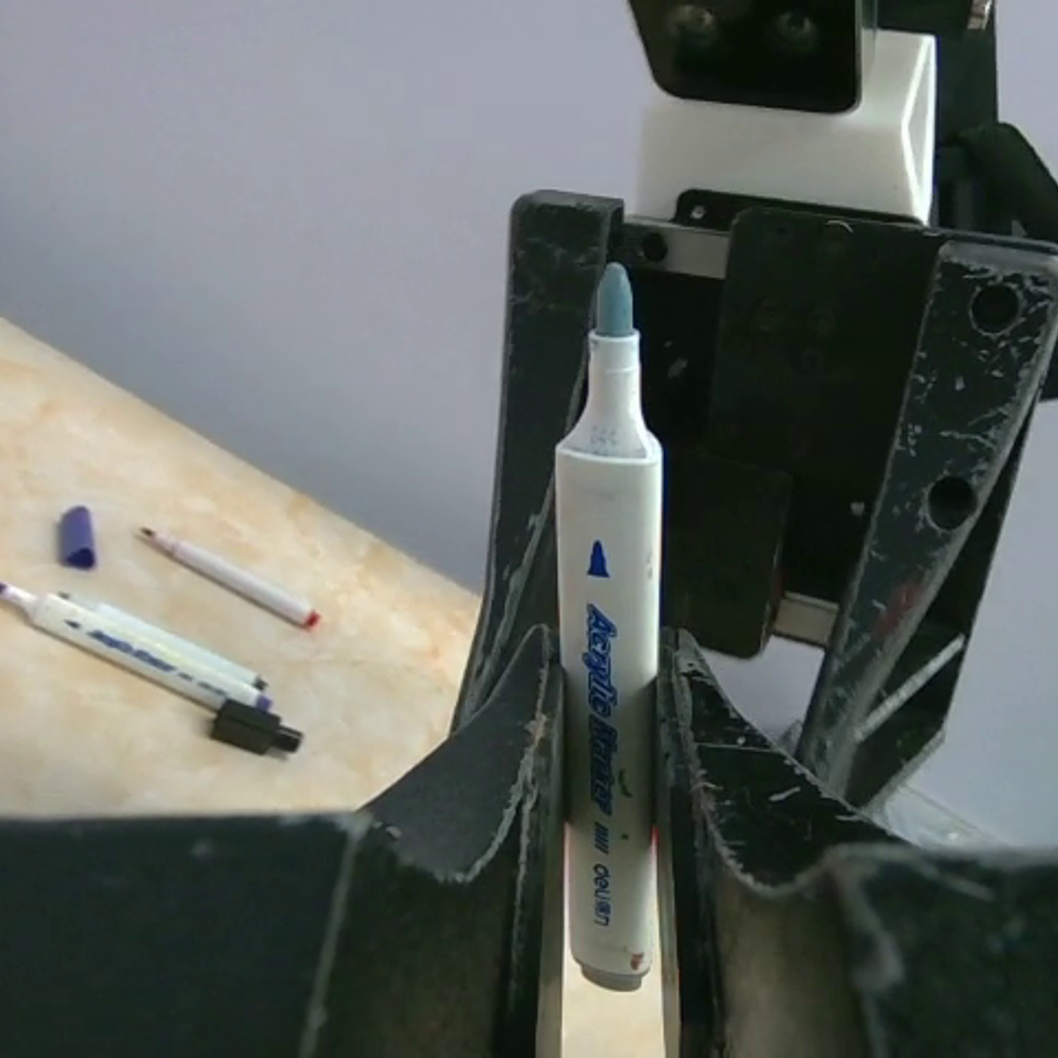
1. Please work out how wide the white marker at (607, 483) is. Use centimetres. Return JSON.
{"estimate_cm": 1.2}
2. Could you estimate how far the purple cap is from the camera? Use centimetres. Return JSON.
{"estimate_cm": 40.3}
